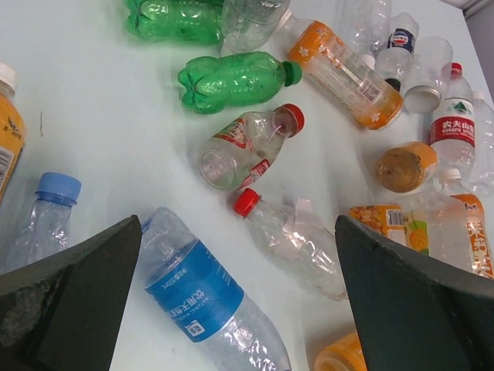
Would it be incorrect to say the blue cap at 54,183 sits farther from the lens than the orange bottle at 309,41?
Yes
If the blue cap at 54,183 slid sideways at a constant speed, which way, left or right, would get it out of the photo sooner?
Left
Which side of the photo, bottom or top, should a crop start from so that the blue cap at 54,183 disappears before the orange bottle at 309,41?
Bottom
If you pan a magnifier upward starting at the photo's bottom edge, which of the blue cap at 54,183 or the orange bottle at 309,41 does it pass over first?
The blue cap
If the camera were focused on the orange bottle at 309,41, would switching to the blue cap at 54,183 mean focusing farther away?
No
